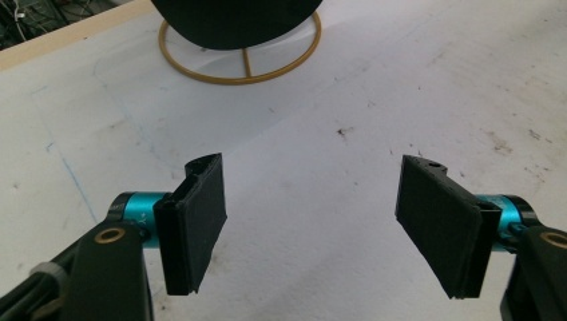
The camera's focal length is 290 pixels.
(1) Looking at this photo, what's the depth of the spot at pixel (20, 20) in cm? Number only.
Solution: 102.2
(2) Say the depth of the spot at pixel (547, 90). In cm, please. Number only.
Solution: 23.5
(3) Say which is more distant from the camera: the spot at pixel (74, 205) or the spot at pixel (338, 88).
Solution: spot at pixel (338, 88)
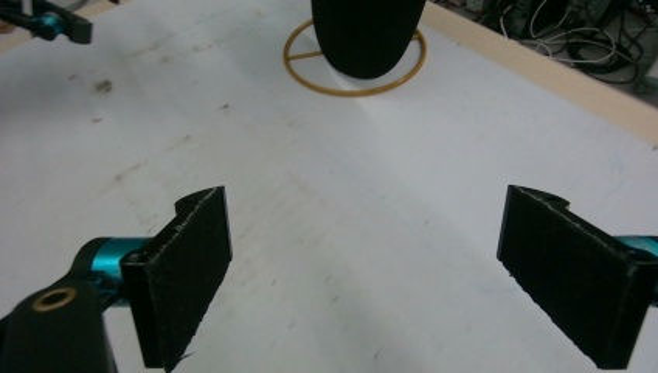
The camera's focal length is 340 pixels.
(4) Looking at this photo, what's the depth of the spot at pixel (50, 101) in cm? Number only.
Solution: 36.8
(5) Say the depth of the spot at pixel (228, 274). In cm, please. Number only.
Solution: 23.2
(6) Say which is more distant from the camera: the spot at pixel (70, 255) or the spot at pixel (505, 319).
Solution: spot at pixel (70, 255)
